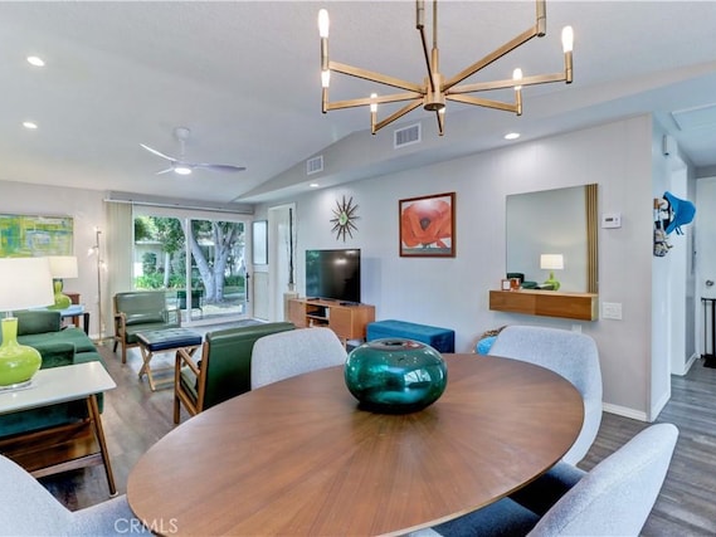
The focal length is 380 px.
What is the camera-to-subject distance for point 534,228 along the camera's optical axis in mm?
3691

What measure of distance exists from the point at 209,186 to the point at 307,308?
280cm

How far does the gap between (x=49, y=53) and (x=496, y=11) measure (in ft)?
10.8

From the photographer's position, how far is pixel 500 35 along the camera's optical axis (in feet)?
7.81

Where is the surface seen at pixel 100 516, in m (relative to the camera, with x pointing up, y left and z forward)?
(-0.68, 0.71, 1.02)

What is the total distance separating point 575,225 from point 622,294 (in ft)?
2.28

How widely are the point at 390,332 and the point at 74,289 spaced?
5.30m

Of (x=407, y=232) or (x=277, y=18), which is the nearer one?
(x=277, y=18)

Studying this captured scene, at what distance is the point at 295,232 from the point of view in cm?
692

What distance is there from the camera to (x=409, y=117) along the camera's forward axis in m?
3.98

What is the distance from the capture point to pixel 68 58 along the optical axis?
9.83 feet

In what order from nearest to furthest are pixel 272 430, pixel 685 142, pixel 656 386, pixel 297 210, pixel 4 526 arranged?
pixel 4 526 → pixel 272 430 → pixel 656 386 → pixel 685 142 → pixel 297 210

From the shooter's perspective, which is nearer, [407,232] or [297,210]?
[407,232]

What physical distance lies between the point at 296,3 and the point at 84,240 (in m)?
5.87

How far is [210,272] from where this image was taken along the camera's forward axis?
7555 mm

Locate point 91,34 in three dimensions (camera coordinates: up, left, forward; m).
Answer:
(1.68, 1.92, 2.67)

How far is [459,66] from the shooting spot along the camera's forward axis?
9.02ft

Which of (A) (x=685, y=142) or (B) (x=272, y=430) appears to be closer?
(B) (x=272, y=430)

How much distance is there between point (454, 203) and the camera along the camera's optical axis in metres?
4.33

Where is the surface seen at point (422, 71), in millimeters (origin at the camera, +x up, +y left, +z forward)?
(1503, -485, 2888)

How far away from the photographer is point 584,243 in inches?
133

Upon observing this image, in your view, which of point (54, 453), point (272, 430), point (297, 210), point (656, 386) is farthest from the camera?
point (297, 210)

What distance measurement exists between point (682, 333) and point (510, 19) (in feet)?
12.8
